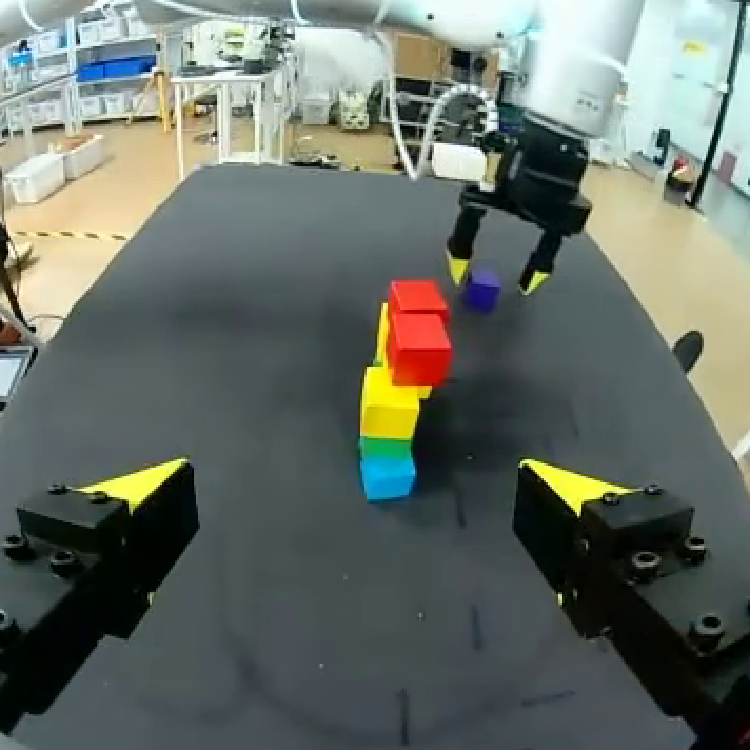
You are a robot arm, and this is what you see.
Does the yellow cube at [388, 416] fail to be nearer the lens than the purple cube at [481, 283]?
no

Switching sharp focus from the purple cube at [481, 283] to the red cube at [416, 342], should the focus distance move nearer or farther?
nearer

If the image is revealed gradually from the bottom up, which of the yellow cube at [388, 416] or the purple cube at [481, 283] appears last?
the purple cube

